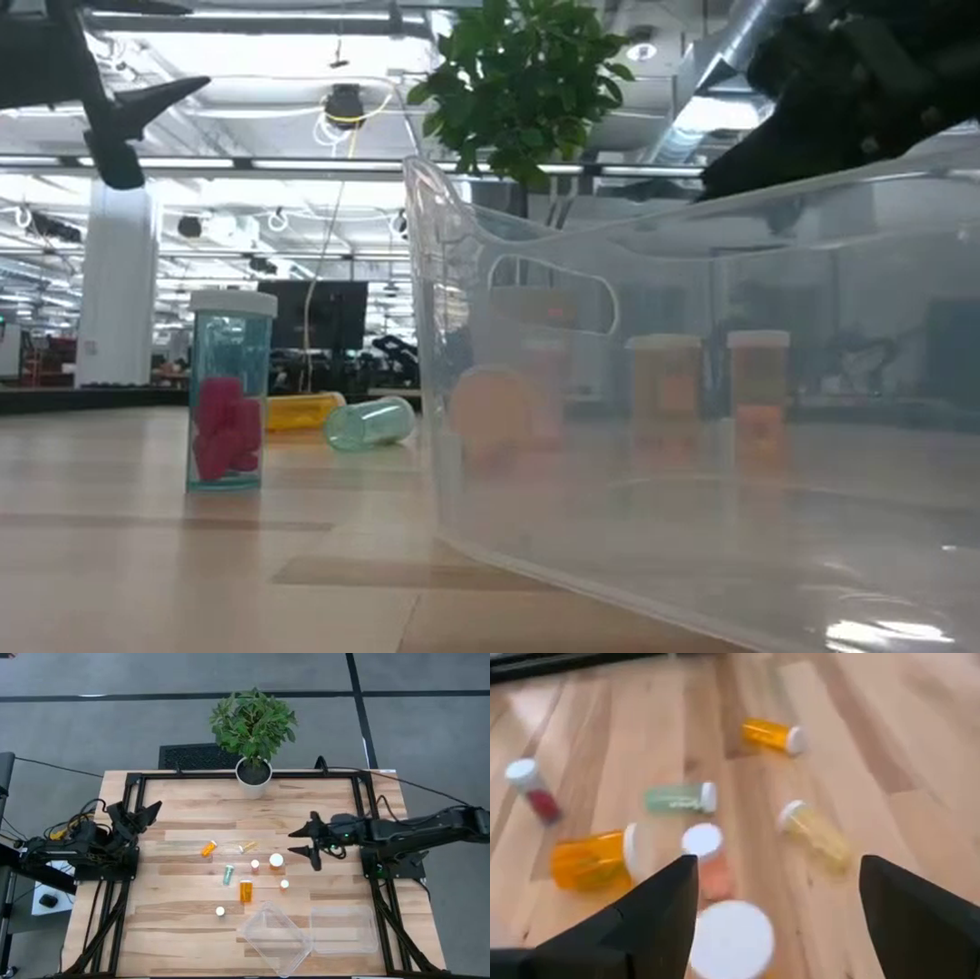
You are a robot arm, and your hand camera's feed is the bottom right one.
Relative to the end effector, the medicine bottles near (590, 858) falls on the left.
For the fingertips to be even with the medicine bottles near (590, 858), the arm must advance 17 centimeters.
